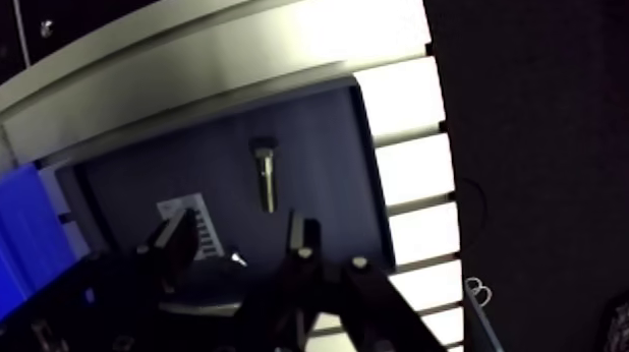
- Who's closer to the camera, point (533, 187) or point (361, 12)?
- Point (361, 12)
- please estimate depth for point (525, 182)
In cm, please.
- About 127.5 cm
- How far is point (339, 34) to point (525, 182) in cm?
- About 130.3 cm
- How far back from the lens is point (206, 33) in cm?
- About 22.0 cm
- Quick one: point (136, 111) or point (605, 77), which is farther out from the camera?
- Point (605, 77)
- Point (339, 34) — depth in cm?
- About 21.8 cm
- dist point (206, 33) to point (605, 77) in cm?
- About 147.1 cm
